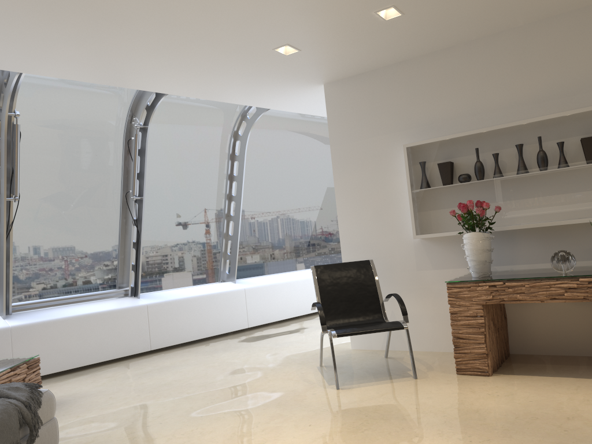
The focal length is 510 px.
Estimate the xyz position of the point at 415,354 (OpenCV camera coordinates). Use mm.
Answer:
(1168, 1286, 4991)

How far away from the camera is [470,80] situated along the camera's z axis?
15.7 feet

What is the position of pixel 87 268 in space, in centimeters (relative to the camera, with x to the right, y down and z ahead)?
(-258, 58, 634)

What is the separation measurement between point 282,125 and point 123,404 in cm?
489

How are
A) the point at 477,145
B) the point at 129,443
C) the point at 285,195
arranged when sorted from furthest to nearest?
the point at 285,195 → the point at 477,145 → the point at 129,443

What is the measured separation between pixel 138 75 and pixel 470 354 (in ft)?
12.5

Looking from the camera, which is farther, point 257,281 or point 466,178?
point 257,281

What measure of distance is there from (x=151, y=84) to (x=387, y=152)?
2.46 metres

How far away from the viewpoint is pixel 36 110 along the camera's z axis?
219 inches

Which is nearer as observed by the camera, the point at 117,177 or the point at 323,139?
the point at 117,177

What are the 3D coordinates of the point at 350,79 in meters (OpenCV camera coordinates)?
(0.58, -1.52, 5.47)

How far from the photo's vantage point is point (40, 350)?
551 cm

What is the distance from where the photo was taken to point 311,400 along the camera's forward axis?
383 centimetres

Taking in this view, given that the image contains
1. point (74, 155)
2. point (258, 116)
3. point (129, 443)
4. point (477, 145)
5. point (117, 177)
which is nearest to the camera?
point (129, 443)

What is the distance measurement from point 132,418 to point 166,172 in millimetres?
3708

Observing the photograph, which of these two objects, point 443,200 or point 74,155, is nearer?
point 443,200

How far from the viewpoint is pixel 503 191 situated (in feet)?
14.7

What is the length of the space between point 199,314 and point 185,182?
182 centimetres

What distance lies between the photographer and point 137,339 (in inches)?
247

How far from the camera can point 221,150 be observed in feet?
24.2

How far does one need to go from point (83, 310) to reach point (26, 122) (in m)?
2.19

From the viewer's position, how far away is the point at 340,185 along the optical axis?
18.2ft

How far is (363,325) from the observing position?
4264mm
